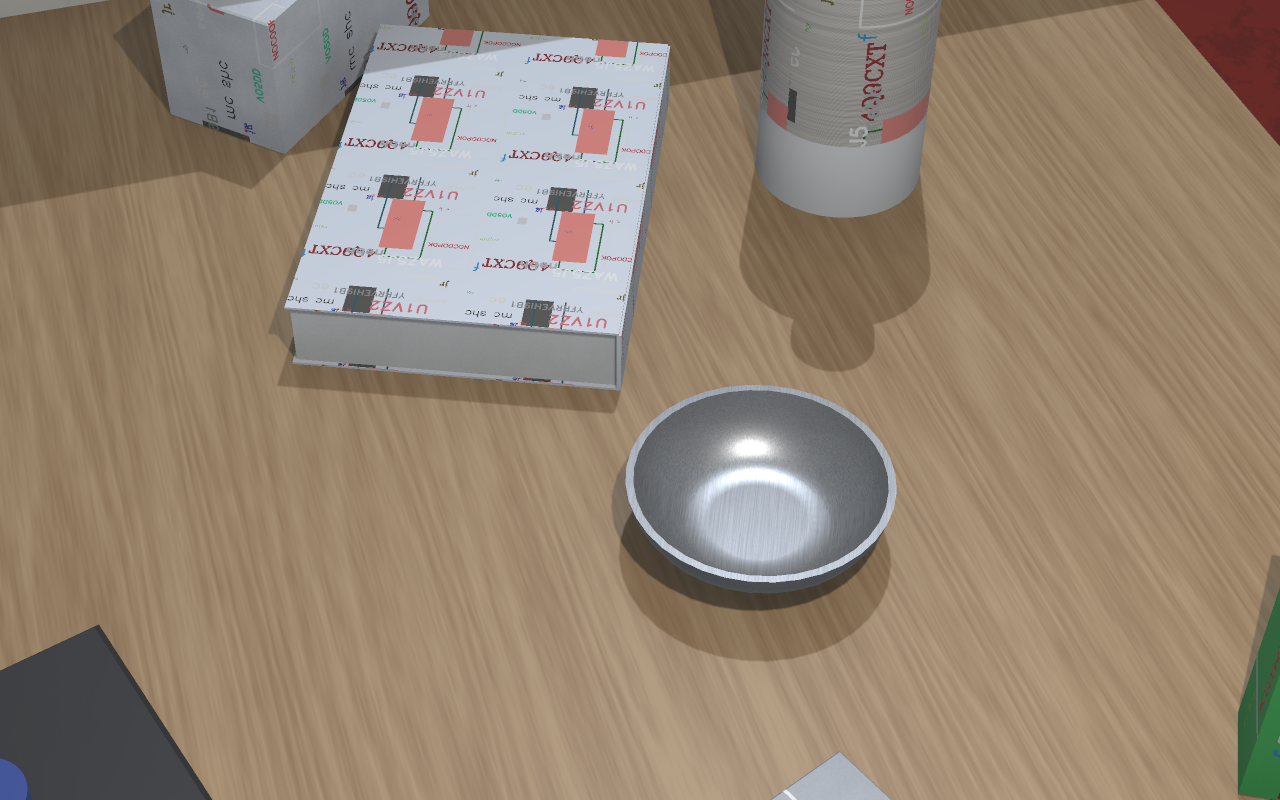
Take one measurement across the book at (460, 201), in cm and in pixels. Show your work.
Actual size: about 14.1 cm
Endpoints: (324, 191), (649, 217)
Apparent size = sqrt((649 - 324)^2 + (217 - 191)^2) = 326 px
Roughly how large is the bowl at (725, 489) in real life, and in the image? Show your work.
Actual size: about 10.2 cm
Endpoints: (626, 489), (896, 489)
Apparent size = 896 - 626 = 270 px
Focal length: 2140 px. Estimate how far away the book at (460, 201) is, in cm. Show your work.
Distance from the camera = focal length * actual size / apparent size = 2140 * 14.1 / 326 = 92.6 cm
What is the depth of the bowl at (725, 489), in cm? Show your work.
Distance from the camera = focal length * actual size / apparent size = 2140 * 10.2 / 270 = 80.8 cm
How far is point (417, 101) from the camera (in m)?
0.97
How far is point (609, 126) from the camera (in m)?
0.96
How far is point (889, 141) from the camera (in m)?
0.94
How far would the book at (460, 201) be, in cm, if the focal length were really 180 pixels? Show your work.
Distance from the camera = focal length * actual size / apparent size = 180 * 14.1 / 326 = 7.8 cm
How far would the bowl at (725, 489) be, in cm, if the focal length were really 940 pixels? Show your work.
Distance from the camera = focal length * actual size / apparent size = 940 * 10.2 / 270 = 35.5 cm
